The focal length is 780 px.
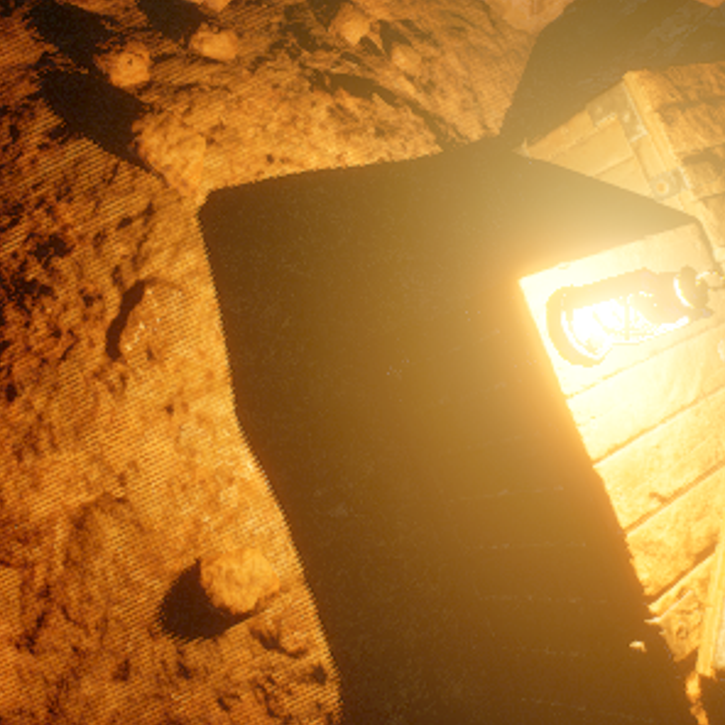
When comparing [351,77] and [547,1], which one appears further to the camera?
[547,1]

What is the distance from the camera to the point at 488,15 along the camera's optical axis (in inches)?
151

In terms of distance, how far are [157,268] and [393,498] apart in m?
1.14

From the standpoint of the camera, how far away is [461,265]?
3.37 metres

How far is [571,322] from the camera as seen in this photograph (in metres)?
2.25

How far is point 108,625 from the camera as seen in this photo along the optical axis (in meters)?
2.43

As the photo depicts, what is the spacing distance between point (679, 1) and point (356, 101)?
1.71m

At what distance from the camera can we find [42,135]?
101 inches

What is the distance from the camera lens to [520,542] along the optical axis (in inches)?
105

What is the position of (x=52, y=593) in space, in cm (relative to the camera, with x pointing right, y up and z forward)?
(-87, -62, 238)

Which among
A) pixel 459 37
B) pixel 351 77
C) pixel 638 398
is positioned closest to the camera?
pixel 638 398

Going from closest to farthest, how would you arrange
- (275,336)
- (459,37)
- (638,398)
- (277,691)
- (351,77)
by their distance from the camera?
(638,398), (277,691), (275,336), (351,77), (459,37)

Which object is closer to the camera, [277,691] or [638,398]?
[638,398]

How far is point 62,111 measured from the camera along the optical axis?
103 inches

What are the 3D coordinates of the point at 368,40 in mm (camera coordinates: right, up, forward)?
(29, 1472, 3362)

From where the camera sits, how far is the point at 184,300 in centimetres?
263

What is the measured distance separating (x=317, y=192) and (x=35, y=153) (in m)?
1.03

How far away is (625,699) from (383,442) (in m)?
1.06

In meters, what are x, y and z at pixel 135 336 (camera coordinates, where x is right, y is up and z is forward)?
(-0.72, 0.10, 2.54)

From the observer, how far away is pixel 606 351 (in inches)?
90.8

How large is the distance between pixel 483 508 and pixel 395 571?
0.36 metres

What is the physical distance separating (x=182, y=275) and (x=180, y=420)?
47 cm

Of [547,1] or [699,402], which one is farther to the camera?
[547,1]
